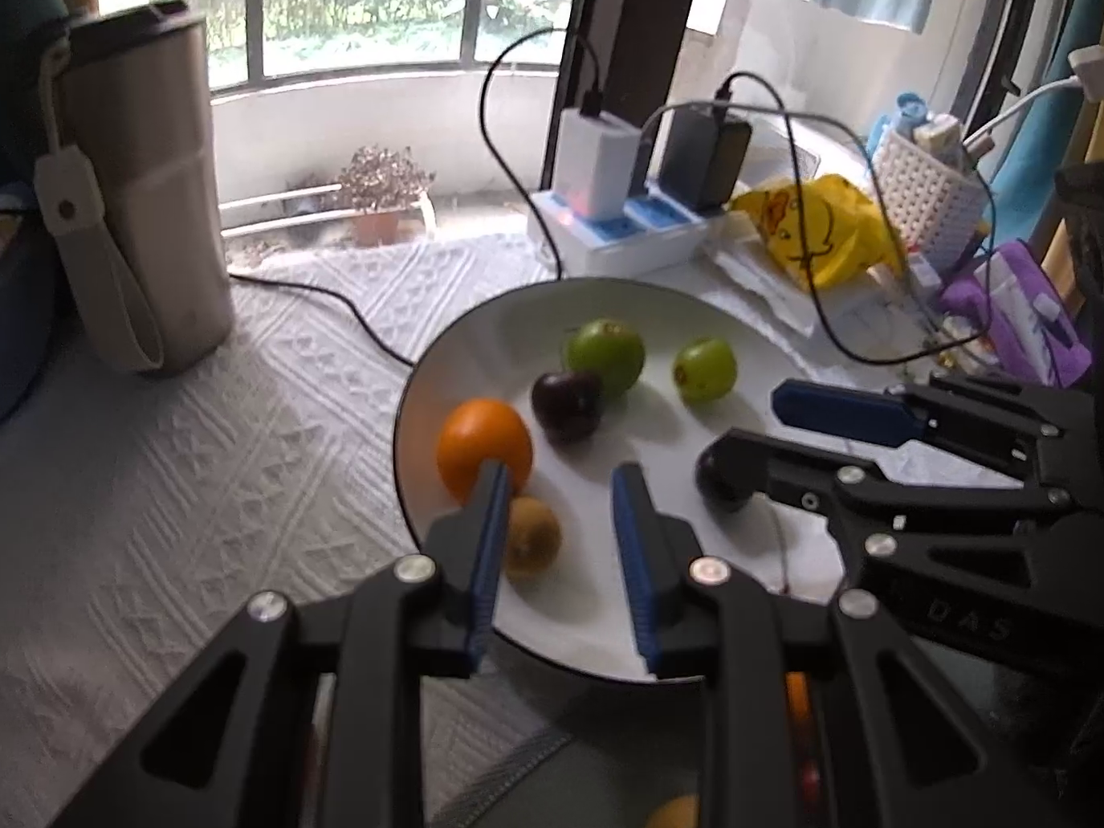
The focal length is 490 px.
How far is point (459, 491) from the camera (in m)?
0.152
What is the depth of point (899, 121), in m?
0.305
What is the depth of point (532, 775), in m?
0.105
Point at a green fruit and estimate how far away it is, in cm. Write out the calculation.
Location: (606, 346)
Edge pixels: (578, 330), (637, 379)
Span in the image = √((637 - 578)² + (379 - 330)²) = 77 px
True span ≈ 3.2 cm
Distance from the camera = focal length · true span / span in the image = 490 · 3.2 / 77 = 20.4 cm
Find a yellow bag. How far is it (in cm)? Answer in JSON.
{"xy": [847, 234], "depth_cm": 25.5}
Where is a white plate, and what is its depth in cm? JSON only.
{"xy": [570, 617], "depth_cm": 13.9}
